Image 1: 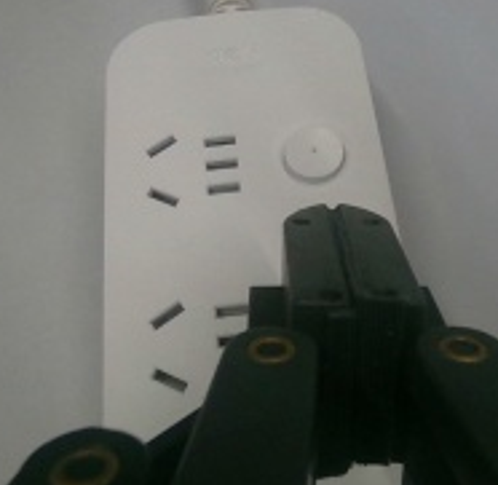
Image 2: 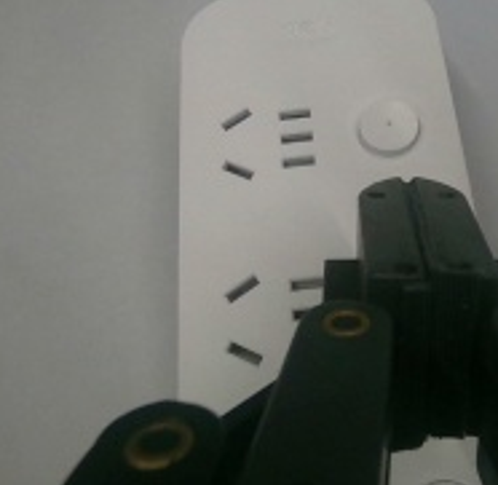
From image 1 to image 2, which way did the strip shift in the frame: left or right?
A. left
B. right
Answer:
B
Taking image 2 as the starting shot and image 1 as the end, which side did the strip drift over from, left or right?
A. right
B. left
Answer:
A
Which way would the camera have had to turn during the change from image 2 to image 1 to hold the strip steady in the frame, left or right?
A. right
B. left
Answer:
B
